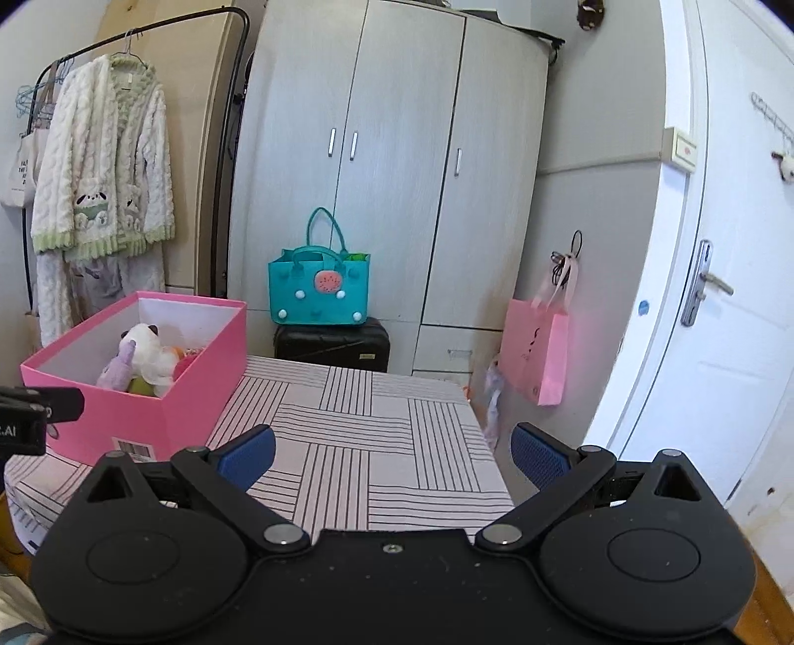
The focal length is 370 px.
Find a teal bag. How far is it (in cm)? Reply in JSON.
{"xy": [318, 285], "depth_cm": 104.0}
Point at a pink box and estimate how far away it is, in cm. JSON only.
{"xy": [180, 419], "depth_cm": 29.8}
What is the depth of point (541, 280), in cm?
116.7
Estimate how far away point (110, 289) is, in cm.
119.7
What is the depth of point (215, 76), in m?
0.972
